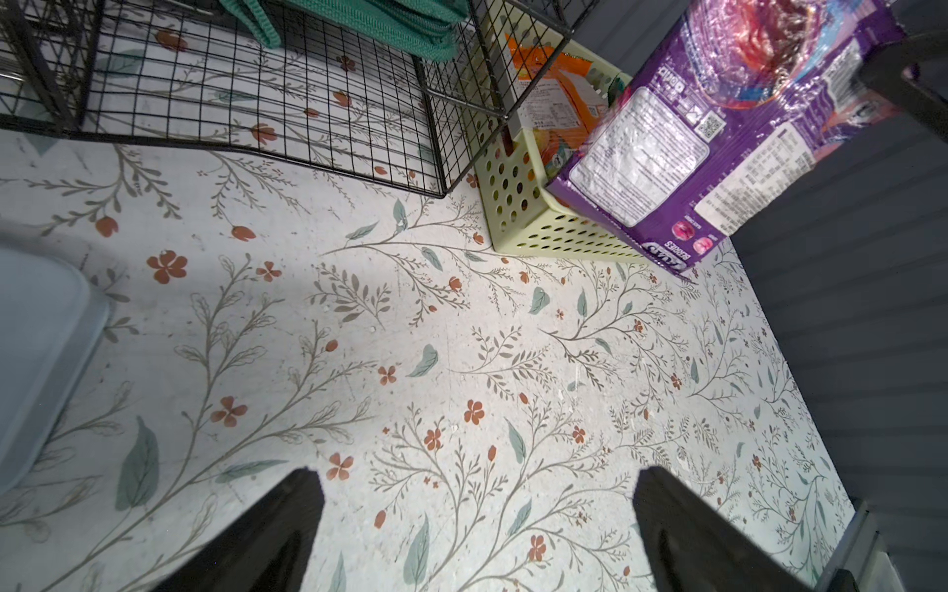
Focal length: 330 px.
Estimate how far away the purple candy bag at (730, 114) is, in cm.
21.0
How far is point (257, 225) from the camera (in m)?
0.20
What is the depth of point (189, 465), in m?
0.15
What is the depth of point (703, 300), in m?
0.49
